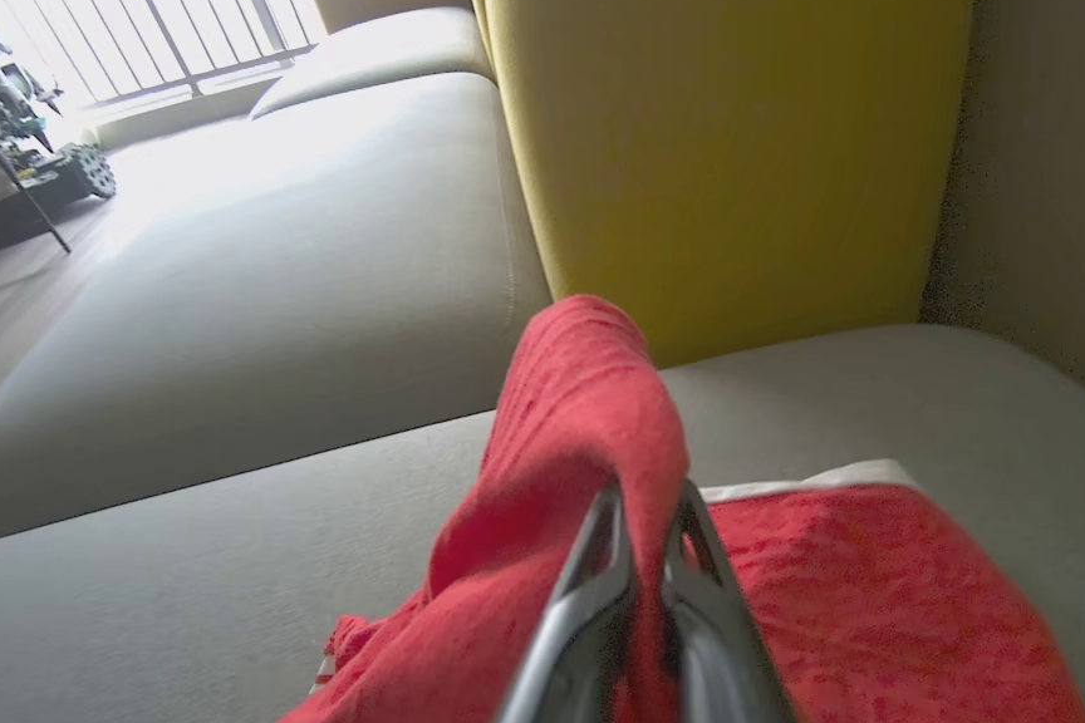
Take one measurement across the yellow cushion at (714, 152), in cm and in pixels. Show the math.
Actual span ≈ 29.4 cm
Edges: (516, 152), (950, 152)
Span in pixels = 950 - 516 = 434 px
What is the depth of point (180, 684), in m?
0.261
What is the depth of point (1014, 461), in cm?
29.8
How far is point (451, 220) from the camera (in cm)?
67.0
